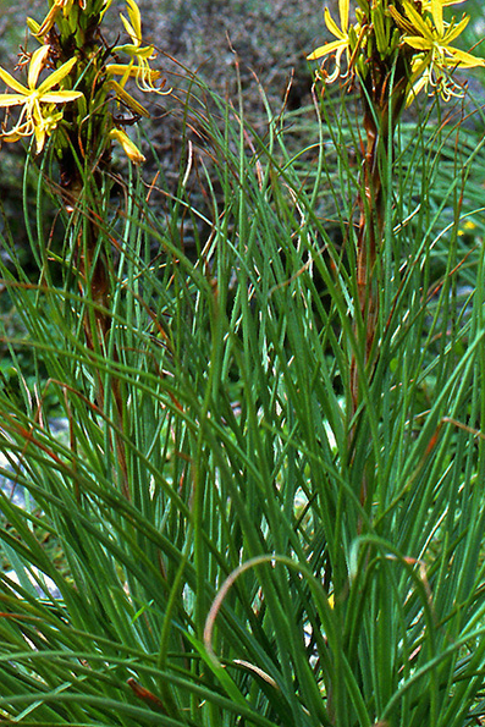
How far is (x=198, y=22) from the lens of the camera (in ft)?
14.4

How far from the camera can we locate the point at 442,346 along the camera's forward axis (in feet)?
7.20

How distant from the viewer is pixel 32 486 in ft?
5.85

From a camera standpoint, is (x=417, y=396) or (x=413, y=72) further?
(x=417, y=396)

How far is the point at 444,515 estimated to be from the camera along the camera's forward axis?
6.89 feet

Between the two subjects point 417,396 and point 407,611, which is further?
point 417,396

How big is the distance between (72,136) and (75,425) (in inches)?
18.5

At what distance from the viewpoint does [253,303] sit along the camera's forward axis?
2492 millimetres

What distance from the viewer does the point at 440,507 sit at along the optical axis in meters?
2.08

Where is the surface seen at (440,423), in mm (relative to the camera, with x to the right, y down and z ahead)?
(288, 86, 1816)

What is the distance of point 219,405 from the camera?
6.08ft

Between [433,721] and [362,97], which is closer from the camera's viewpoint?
[433,721]

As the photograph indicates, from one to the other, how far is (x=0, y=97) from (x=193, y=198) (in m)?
2.03

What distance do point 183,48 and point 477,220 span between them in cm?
134

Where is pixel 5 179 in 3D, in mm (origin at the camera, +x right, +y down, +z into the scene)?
(-814, -635, 4276)

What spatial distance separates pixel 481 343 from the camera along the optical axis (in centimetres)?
179

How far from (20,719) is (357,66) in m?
1.05

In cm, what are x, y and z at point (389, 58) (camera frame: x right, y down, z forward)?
(22, -45, 181)

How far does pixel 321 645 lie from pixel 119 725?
1.12 ft

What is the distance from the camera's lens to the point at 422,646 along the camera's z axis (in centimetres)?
186

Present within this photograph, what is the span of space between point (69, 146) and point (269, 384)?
20.2 inches
